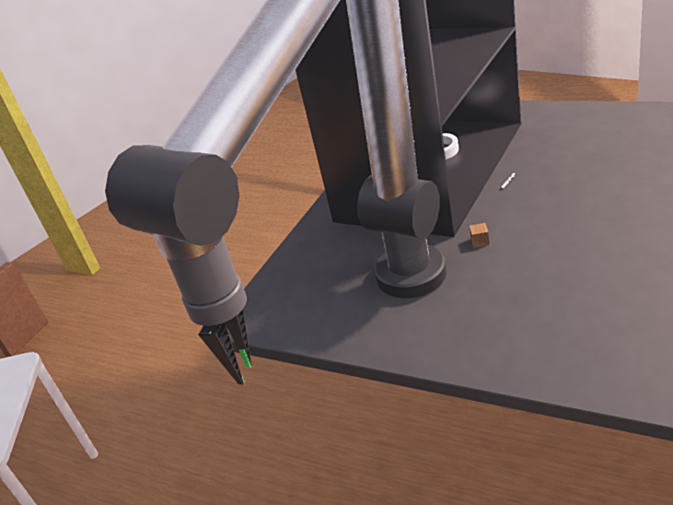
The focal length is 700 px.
What is the depth value of the point at (179, 182)? Roughly is fine.
~0.8 m.
At what distance from the camera does the block at (479, 235) appear? Roughly is fine.
~1.4 m.
Range to the point at (443, 251)? Roughly is fine.
~1.4 m.
Who's farther from the camera here, the point at (362, 85) or the point at (325, 173)?
The point at (325, 173).
Find the real distance, not the image one, between the point at (517, 108) and the block at (479, 235). Roughly is fine.
~0.5 m.
Which sits further from the lens, the point at (517, 108) or the point at (481, 442)?
The point at (481, 442).
Is the point at (382, 287) nearer than 0.8 m to the camera or not? (Y/N)
N.
How far is the point at (179, 182) from the point at (325, 173)? Roughly is fine.
~0.8 m.
